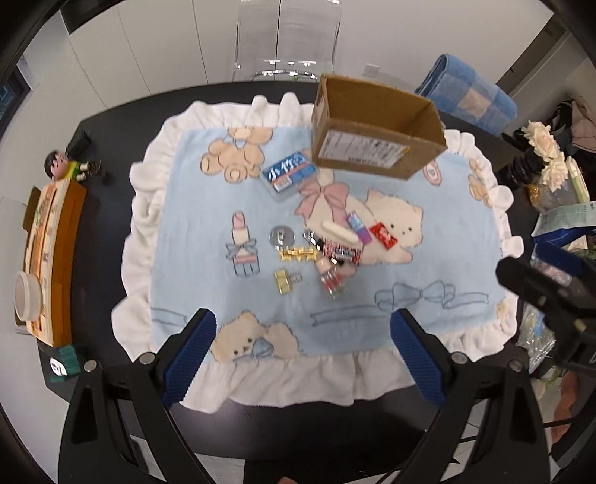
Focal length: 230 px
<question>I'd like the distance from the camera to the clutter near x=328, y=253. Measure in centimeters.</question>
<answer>32.7 cm</answer>
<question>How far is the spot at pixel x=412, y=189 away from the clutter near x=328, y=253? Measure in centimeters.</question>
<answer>20.9 cm</answer>
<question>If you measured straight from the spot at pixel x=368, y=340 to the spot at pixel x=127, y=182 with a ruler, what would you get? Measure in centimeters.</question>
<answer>50.7 cm</answer>
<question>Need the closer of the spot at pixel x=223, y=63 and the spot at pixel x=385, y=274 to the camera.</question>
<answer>The spot at pixel x=385, y=274</answer>
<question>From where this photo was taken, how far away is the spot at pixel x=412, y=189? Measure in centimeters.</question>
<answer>38.1 cm</answer>
